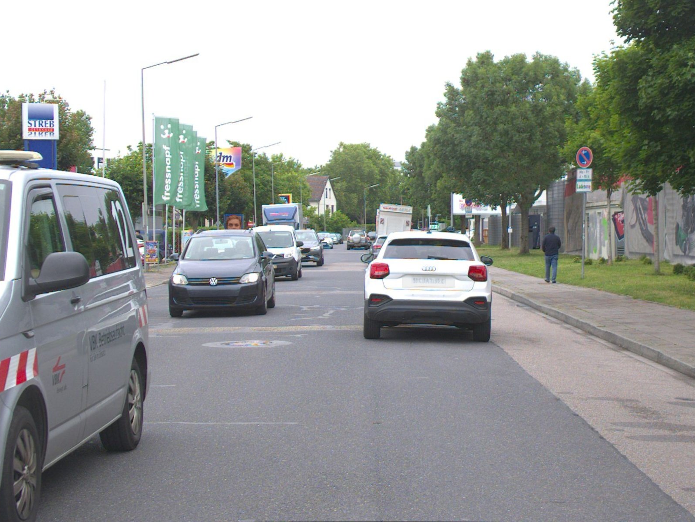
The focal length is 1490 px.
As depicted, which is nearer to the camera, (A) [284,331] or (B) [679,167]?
(A) [284,331]

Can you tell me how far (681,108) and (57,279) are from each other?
77.7 feet

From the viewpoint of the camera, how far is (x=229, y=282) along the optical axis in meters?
26.6

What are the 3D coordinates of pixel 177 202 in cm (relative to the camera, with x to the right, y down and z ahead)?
(-780, -264, 6821)

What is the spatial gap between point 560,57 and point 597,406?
216ft

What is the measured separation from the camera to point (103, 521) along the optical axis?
7.97 meters

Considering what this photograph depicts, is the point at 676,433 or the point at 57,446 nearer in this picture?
the point at 57,446

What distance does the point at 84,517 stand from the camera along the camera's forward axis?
317 inches

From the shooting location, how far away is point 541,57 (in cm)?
7538

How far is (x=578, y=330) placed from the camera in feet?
81.3

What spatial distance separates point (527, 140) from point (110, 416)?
64.8m

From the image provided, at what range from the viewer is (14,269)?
867cm

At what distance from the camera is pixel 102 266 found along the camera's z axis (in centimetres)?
802

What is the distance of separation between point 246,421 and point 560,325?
14.5 metres

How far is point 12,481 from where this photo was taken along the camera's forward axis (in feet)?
23.4

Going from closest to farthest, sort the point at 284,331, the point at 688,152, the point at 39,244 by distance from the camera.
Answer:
1. the point at 39,244
2. the point at 284,331
3. the point at 688,152

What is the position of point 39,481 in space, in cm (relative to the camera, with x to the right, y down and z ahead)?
(-151, 108, 735)

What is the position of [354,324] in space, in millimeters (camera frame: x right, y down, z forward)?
(113, 1019, 23976)

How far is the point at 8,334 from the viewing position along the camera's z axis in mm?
7304

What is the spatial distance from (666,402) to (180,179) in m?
55.6

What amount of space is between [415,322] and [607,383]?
461cm

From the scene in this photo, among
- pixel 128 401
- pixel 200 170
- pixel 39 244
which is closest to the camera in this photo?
pixel 39 244

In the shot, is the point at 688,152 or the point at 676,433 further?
the point at 688,152
